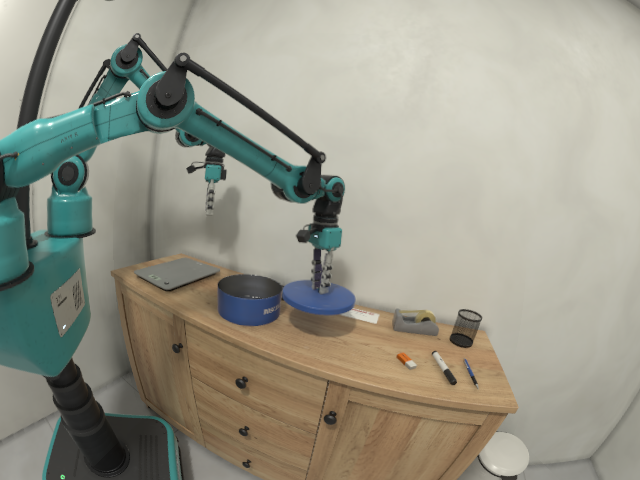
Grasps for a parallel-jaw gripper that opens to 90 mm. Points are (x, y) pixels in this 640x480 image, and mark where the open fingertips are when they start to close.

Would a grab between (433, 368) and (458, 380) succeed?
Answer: Yes

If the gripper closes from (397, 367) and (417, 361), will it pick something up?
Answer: Yes

